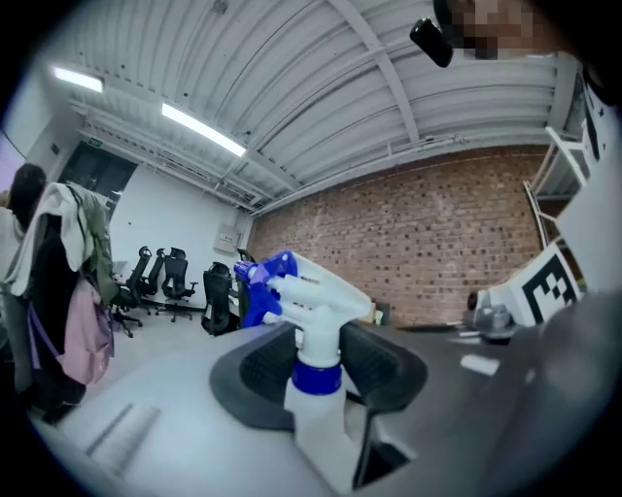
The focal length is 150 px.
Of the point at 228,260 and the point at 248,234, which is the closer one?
the point at 228,260

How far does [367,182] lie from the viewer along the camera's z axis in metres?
1.561

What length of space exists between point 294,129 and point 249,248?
2.360 meters

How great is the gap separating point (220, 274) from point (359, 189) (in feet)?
5.946

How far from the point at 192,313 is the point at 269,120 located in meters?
3.237

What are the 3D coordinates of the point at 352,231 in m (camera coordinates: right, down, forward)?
(0.421, -0.181, 1.515)

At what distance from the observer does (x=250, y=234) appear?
122.88 inches

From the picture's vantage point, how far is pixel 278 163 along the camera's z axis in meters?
2.019

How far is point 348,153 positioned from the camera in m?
1.711

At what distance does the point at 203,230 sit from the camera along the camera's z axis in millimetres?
2472

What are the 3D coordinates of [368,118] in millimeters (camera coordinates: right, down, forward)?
(598, -1384, 1201)

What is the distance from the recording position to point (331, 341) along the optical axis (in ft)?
0.279

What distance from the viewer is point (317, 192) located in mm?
2070

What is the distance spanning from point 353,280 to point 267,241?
174.1cm

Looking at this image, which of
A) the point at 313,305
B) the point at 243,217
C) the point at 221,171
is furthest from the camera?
the point at 243,217

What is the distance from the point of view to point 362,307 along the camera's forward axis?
3.53 inches

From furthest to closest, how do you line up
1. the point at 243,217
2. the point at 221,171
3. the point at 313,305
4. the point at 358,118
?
the point at 243,217 → the point at 221,171 → the point at 358,118 → the point at 313,305

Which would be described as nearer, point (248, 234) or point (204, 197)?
point (204, 197)

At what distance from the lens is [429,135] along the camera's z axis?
42.09 inches

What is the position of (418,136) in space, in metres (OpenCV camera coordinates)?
(1.069, -1.138, 1.071)

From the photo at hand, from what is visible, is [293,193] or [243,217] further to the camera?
[243,217]

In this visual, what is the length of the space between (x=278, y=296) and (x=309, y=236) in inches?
71.23

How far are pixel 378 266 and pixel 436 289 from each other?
513 millimetres
